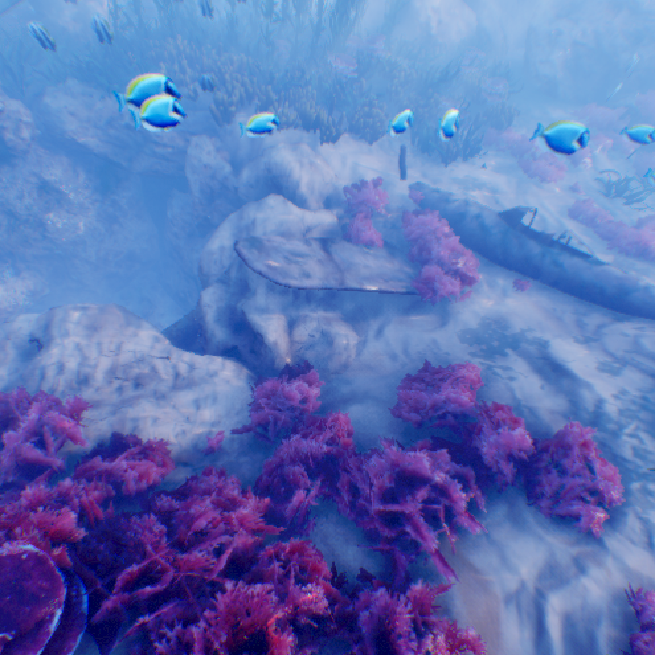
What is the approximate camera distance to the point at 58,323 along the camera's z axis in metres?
7.94

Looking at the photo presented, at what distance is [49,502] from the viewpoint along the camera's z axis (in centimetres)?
438

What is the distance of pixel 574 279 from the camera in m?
9.25

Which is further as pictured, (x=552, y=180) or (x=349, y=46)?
(x=349, y=46)

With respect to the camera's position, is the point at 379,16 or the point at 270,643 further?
the point at 379,16

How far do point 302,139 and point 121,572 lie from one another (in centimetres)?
1181

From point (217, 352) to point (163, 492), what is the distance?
14.5 ft

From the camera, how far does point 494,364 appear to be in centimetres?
739

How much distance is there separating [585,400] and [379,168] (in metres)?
9.13

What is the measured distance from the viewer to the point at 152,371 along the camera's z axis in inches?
304

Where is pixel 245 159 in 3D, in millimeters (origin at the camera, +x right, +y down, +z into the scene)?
(-2402, -4847, 12713)

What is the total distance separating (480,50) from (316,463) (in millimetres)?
21118

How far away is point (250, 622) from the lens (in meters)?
3.49

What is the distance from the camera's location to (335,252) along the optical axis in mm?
9261

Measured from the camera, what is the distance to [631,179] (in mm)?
14520

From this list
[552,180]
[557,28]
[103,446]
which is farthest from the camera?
[557,28]

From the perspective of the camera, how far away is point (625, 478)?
527 cm

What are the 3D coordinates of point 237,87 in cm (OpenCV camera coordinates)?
(-265, -697, 1294)

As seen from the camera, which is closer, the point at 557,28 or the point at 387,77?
the point at 387,77

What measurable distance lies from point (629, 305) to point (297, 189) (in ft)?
26.3

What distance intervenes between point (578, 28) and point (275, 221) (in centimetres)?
1706

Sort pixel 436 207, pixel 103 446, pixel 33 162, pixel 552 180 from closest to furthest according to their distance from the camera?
pixel 103 446
pixel 436 207
pixel 33 162
pixel 552 180

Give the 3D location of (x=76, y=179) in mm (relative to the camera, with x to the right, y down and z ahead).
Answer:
(-7705, -4481, 13269)
